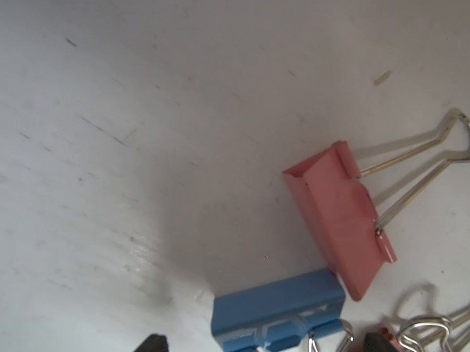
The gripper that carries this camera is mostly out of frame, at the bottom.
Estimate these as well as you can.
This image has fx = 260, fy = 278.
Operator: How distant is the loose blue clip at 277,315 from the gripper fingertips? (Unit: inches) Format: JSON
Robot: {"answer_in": 0.4}
